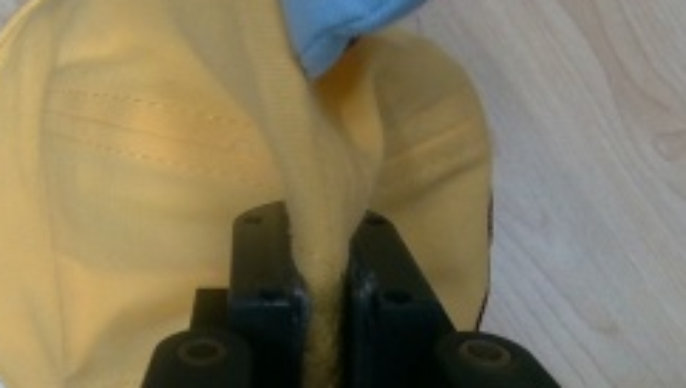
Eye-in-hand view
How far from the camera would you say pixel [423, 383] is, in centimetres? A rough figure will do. 8 centimetres
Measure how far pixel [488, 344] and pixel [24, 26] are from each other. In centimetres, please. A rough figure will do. 18 centimetres
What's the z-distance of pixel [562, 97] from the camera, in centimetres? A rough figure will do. 25 centimetres
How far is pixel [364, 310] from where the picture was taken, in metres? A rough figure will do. 0.08 metres
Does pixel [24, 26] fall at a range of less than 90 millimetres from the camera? no
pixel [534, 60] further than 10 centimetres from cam yes
